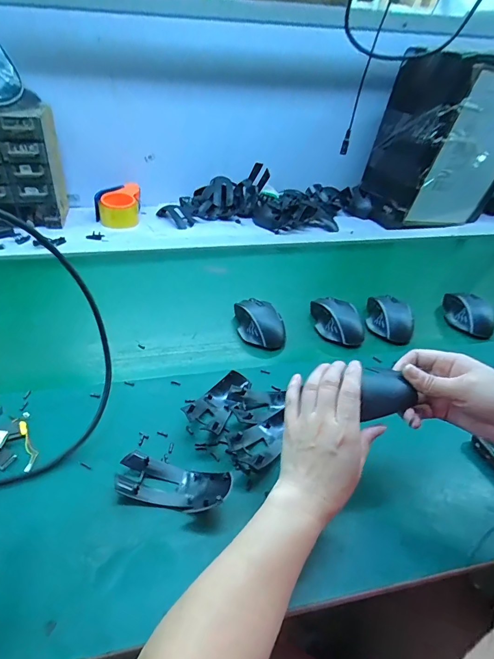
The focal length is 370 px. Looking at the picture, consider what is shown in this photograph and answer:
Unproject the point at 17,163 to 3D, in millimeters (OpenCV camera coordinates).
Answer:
(-470, -331, 736)

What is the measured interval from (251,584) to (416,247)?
0.910m

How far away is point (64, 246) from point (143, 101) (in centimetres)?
62.0

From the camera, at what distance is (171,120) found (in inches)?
46.87

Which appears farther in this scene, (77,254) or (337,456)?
(77,254)

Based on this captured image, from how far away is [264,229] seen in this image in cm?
95.0

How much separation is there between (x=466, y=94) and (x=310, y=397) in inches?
30.79

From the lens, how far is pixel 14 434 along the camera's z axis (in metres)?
0.375

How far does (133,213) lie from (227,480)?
0.743m

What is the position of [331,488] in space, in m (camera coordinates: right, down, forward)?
(0.069, 0.134, 0.304)

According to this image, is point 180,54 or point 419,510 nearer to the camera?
point 419,510

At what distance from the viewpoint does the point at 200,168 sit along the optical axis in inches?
52.62

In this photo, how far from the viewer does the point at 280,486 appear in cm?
31.9

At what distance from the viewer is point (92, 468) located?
0.364 m

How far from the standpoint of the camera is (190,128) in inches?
47.21

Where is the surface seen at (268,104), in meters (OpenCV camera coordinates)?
(0.040, -0.566, 1.058)

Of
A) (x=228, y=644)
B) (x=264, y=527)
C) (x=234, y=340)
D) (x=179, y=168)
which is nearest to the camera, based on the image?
(x=228, y=644)

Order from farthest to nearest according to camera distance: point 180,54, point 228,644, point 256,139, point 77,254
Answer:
point 256,139 → point 180,54 → point 77,254 → point 228,644

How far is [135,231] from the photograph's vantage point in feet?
2.827

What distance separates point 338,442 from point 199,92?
107.8 centimetres

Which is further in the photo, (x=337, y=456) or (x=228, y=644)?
(x=337, y=456)

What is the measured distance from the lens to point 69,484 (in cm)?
35.0

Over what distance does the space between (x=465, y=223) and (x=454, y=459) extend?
0.794 metres
